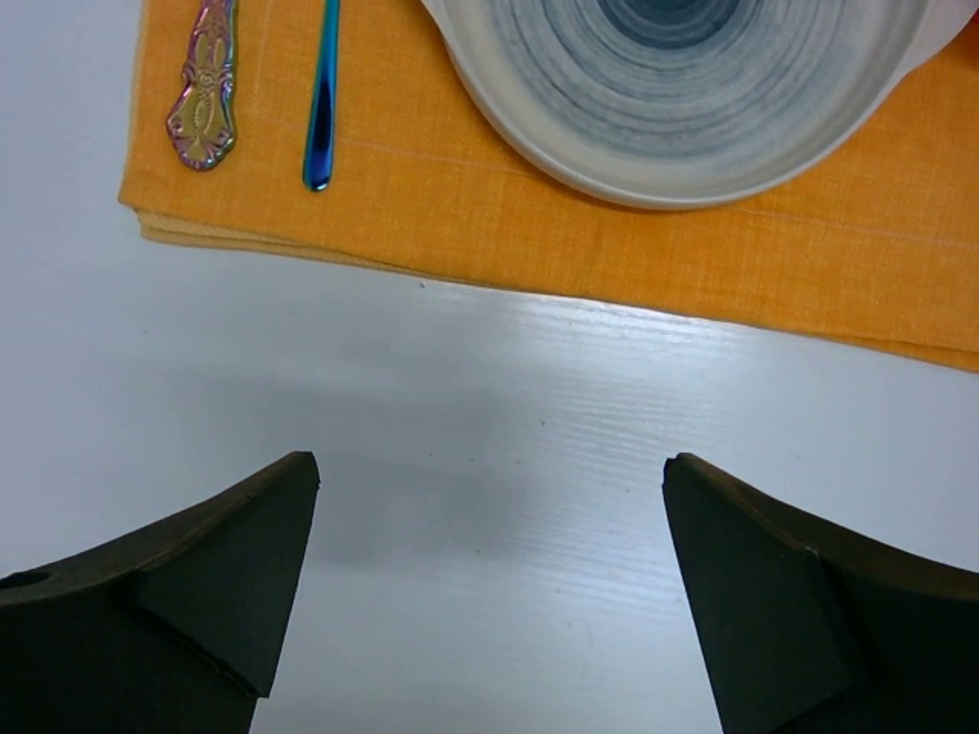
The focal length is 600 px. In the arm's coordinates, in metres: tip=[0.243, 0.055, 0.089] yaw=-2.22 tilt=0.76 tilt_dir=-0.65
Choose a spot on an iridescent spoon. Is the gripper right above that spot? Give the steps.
Iridescent spoon: pixel (199, 121)
Going straight down, the gripper lands at: (492, 400)
Error right in the image ≈ -0.116 m
Error up in the image ≈ 0.114 m
Image right, in the arm's axes = (cos(yaw), sin(yaw)) = (cos(-2.22), sin(-2.22)) = (-0.605, -0.797)
Image up, in the arm's axes = (-sin(yaw), cos(yaw)) = (0.797, -0.605)
Move = error right × image right + error up × image up = -0.116 × (-0.605, -0.797) + 0.114 × (0.797, -0.605) = (0.161, 0.023) m
Goal = tip + move = (0.243, 0.055) + (0.161, 0.023) = (0.404, 0.078) m
Length of the move = √(0.161² + 0.023²) = 0.163 m
Lined up (within 0.02 m)? 0.163 ≥ 0.02, so no
